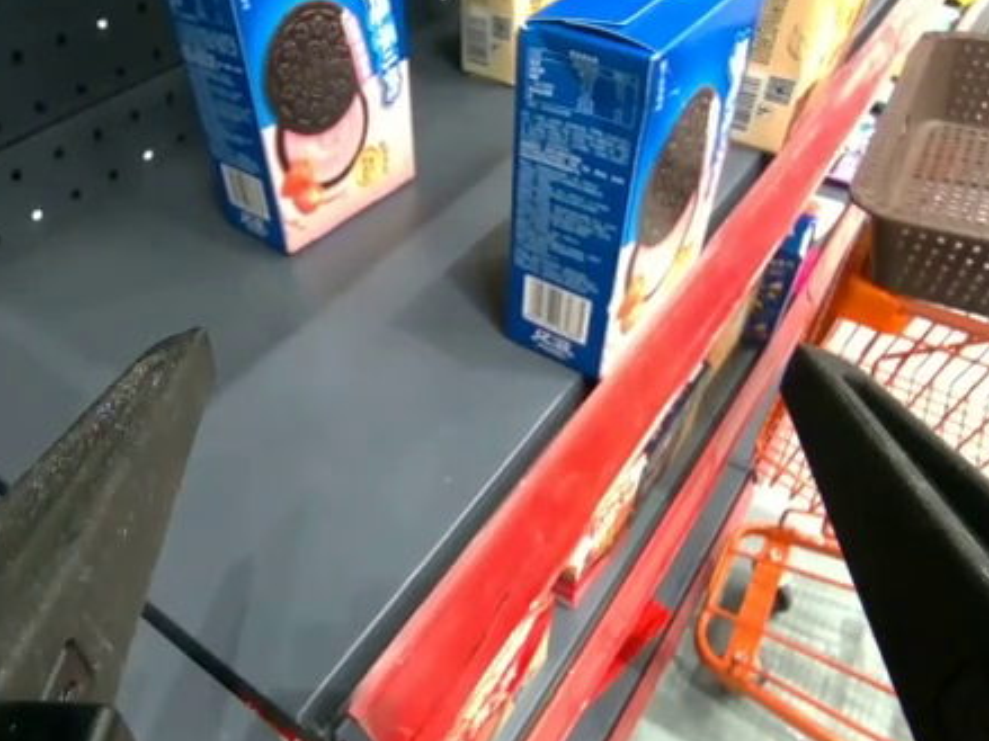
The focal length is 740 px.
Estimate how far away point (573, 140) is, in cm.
24.8
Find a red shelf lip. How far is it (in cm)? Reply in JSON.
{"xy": [422, 679], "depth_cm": 23.5}
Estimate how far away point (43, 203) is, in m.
0.367
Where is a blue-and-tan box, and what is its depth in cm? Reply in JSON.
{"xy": [296, 52], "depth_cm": 30.9}
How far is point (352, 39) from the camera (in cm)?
32.9
